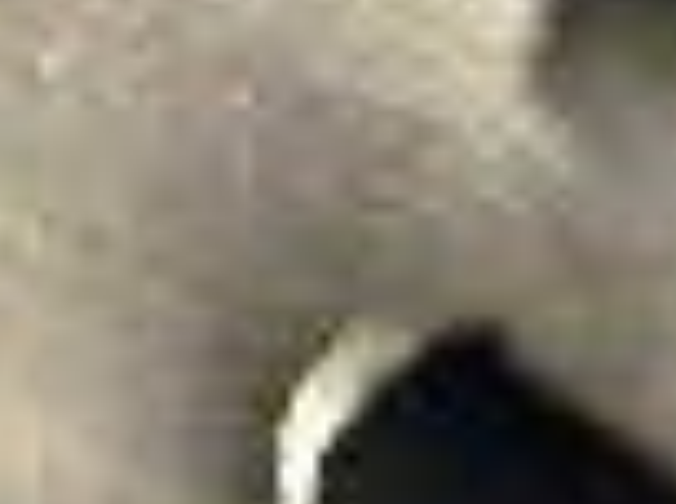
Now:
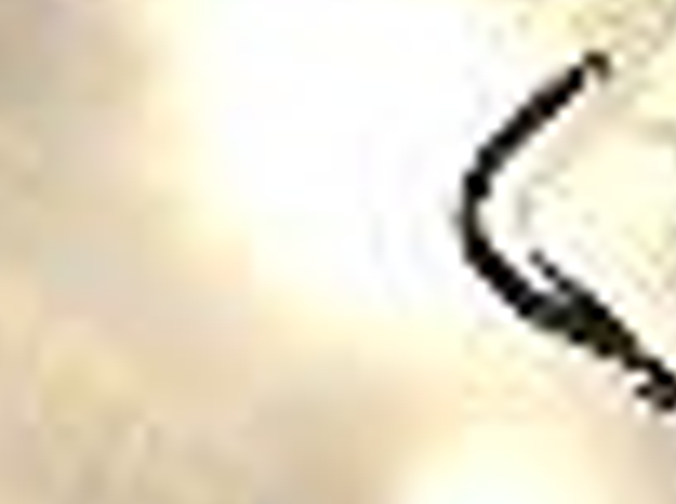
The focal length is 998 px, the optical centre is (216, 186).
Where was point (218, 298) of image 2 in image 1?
hidden
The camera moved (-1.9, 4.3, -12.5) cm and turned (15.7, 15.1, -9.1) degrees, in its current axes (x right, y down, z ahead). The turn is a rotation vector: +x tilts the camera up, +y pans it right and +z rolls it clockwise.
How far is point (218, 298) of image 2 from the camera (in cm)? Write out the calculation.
In image 1: hidden, so can't triangulate
Estimated depth ≈ 24.2 cm
